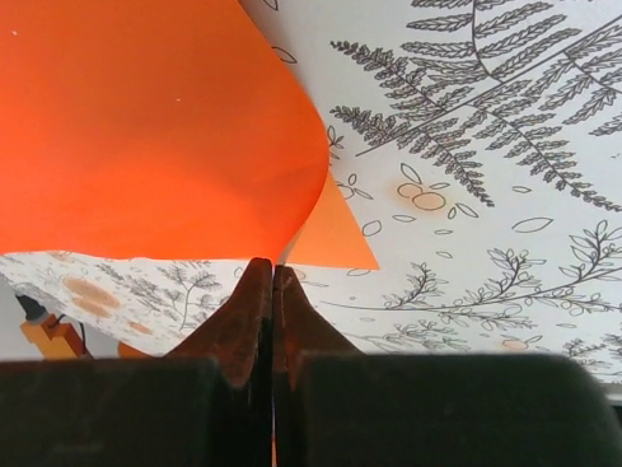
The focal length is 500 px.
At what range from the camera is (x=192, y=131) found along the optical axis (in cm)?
13.7

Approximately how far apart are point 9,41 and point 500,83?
0.120 meters

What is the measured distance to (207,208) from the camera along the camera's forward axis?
6.77 inches

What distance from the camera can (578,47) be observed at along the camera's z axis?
8.9cm

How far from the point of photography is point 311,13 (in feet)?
0.317

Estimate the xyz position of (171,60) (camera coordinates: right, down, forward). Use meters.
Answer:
(-0.034, -0.041, 0.115)

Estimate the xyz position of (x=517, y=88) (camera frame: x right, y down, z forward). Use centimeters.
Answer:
(4.0, -2.9, 10.0)

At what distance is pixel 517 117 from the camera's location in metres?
0.106

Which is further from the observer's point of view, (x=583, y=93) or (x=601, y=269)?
(x=601, y=269)

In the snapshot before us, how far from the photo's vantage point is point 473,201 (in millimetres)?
134

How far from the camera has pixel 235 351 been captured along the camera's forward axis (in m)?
0.083

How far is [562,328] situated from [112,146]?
0.163m

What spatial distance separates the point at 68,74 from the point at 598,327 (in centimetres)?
18.2

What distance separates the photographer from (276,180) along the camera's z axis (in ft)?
0.486

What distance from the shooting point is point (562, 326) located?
0.179m

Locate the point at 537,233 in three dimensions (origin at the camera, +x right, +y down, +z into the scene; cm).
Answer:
(6.0, 0.0, 13.8)

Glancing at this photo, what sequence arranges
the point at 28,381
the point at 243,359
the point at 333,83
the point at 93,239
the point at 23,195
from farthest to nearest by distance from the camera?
the point at 93,239, the point at 23,195, the point at 333,83, the point at 243,359, the point at 28,381

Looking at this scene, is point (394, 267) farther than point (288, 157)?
Yes

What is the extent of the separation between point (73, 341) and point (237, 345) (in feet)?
1.445

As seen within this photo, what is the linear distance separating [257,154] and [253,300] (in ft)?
0.155

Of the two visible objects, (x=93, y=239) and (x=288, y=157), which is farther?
(x=93, y=239)

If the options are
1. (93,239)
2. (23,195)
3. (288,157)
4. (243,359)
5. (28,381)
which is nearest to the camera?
(28,381)
